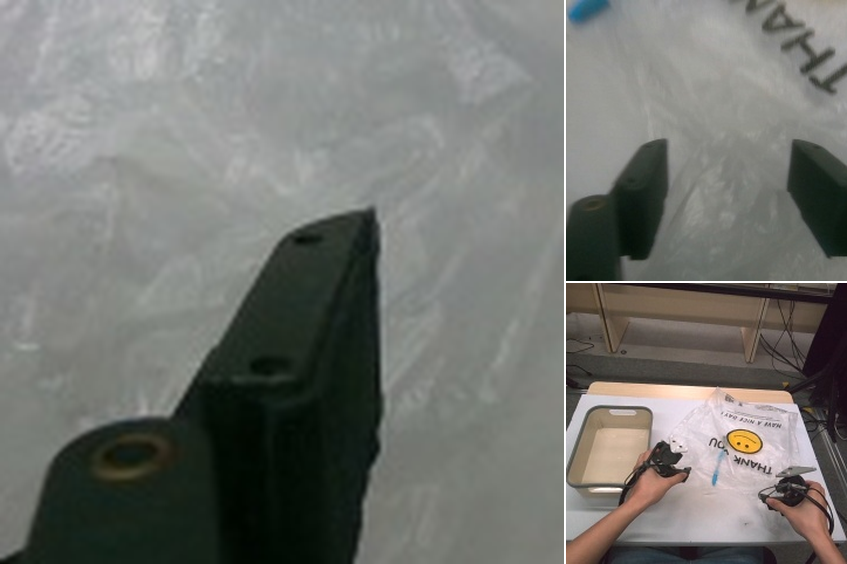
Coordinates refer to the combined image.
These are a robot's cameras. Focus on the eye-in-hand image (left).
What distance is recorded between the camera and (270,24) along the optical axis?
19.7 centimetres

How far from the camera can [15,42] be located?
0.211 meters

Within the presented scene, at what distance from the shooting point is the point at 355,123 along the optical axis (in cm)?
18.5

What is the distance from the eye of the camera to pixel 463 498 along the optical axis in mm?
157

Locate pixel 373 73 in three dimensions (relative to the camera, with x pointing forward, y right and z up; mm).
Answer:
(188, 18, 40)

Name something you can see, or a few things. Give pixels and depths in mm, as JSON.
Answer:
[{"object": "bag", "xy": [283, 65], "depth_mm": 193}]

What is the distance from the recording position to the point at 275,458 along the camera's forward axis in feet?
0.238

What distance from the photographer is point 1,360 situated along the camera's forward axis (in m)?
0.185

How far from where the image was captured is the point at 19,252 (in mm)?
192

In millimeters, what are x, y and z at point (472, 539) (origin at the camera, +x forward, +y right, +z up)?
(154, 30, -41)

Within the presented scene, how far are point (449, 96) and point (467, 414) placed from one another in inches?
2.41

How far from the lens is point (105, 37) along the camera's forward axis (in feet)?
0.674

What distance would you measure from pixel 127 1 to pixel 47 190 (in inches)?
1.71

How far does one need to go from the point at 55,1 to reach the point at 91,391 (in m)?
0.085

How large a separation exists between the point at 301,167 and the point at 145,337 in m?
0.041
